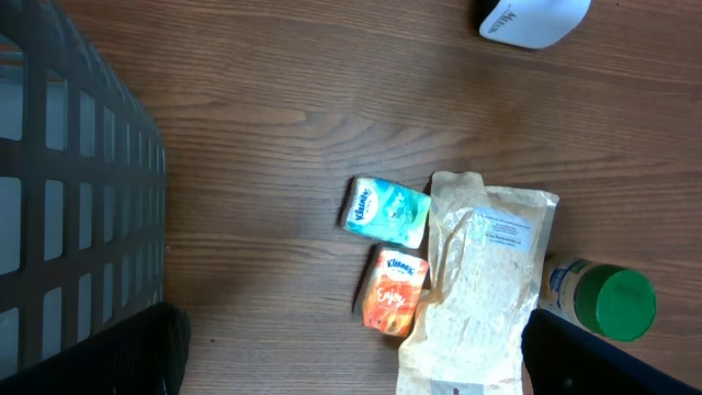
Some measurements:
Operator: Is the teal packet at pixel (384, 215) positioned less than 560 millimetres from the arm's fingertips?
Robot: yes
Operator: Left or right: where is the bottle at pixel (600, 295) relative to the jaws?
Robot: right
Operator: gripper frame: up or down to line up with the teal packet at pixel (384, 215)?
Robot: down
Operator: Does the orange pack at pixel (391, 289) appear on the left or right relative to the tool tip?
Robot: right
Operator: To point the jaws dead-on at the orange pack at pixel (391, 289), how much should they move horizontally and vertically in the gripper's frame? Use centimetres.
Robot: right 3.5 centimetres, down 14.9 centimetres
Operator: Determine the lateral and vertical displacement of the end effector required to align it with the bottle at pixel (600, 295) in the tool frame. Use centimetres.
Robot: right 21.8 centimetres, down 14.2 centimetres
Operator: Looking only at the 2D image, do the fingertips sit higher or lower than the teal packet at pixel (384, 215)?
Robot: lower
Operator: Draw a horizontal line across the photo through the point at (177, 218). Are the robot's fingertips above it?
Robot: no
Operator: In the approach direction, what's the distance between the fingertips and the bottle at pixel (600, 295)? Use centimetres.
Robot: 17.2 centimetres
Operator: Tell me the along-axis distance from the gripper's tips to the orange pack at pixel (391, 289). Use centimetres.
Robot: 19.0 centimetres
